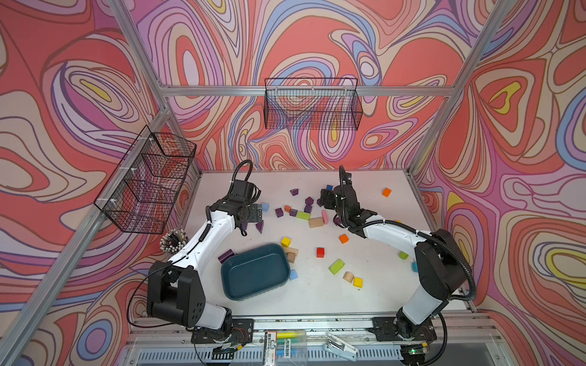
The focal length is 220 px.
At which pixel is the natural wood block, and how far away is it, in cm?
(314, 222), 101.7 cm
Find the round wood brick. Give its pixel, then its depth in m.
(348, 276), 0.861 m
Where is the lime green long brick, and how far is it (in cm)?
(306, 216), 104.0 cm
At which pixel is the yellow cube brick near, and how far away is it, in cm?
(358, 282), 85.0 cm
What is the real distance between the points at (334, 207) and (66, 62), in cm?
82.8
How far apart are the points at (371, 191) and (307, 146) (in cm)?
39.9
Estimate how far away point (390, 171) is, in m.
1.252
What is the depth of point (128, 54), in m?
0.760
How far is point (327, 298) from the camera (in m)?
0.821
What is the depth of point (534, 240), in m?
0.624
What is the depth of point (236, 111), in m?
0.998
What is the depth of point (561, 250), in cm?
55.1
